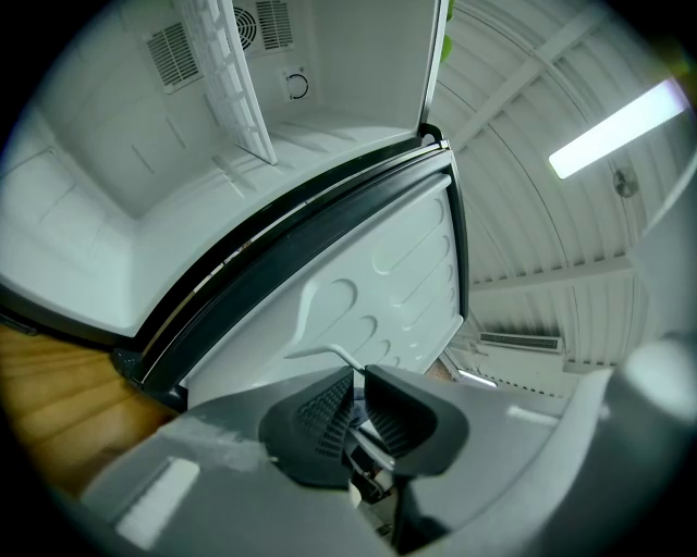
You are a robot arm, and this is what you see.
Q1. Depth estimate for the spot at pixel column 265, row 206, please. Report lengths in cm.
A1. That's 12.4 cm.

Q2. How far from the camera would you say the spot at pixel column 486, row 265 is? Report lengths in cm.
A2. It's about 194.0 cm away.

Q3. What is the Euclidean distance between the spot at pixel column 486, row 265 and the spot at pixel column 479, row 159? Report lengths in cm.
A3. About 139.0 cm, straight-line.

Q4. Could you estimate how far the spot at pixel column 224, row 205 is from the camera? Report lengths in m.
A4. Estimated at 0.115 m.

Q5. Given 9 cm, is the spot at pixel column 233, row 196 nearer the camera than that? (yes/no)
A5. no

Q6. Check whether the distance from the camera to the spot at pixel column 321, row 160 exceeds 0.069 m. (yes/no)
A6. yes

